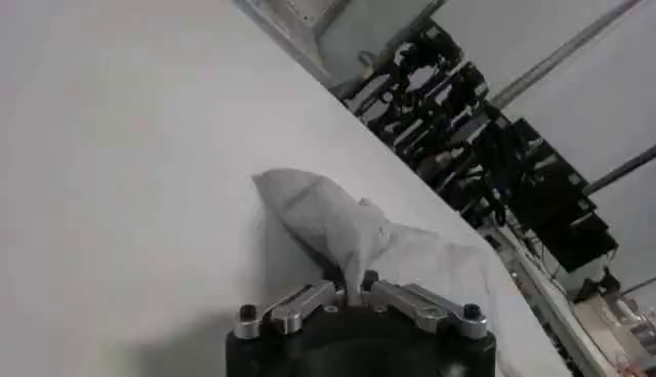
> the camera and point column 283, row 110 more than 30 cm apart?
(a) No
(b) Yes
(b) Yes
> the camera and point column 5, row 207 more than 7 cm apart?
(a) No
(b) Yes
(b) Yes
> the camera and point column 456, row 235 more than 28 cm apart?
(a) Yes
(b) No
(a) Yes
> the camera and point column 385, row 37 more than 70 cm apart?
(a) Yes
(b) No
(a) Yes
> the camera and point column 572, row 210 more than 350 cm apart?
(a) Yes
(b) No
(b) No
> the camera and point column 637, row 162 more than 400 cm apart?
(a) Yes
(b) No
(b) No
